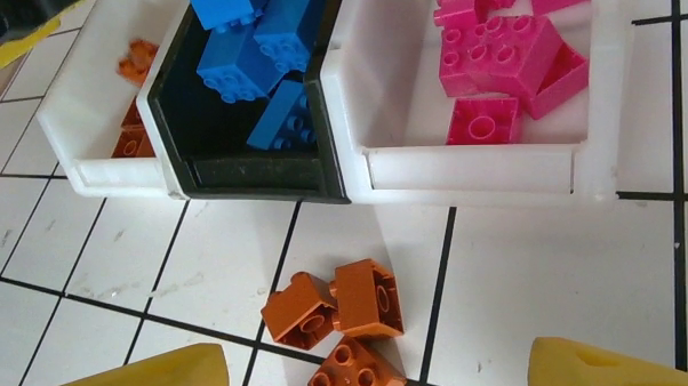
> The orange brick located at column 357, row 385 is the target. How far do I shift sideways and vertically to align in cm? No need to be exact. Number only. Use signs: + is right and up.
-1, -9
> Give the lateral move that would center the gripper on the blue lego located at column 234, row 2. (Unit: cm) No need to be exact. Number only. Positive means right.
-7
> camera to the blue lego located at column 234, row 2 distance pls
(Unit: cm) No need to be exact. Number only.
25
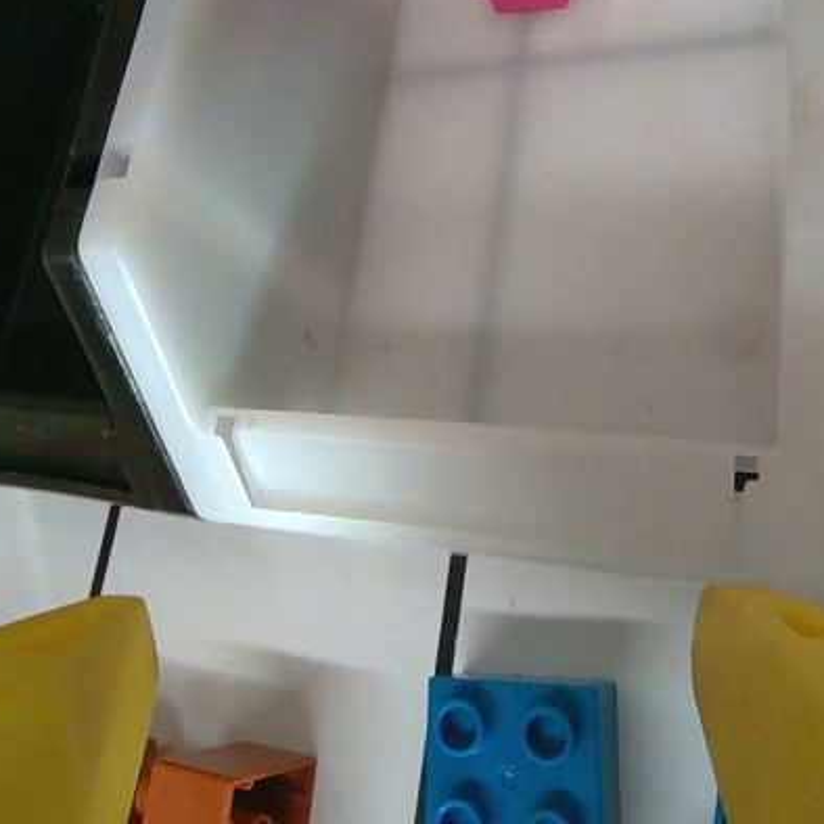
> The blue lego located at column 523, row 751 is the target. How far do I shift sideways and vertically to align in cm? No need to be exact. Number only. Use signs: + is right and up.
+2, -6
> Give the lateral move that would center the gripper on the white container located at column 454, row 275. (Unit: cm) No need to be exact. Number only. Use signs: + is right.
+1
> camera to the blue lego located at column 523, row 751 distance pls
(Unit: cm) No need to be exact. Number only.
14
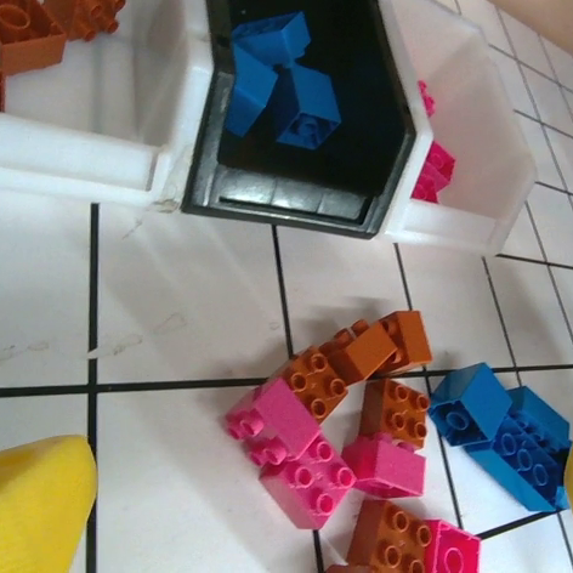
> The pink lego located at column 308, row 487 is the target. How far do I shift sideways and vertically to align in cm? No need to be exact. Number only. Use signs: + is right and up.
-1, -11
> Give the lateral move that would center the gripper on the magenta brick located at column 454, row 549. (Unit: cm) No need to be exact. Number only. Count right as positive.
+7
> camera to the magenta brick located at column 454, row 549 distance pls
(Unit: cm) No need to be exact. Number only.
25
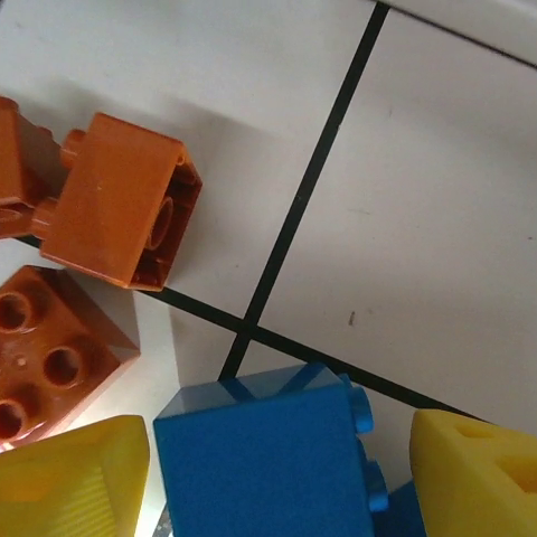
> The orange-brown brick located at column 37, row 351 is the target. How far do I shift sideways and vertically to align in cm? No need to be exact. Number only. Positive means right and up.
-5, +1
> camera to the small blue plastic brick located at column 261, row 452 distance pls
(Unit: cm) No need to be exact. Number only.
9
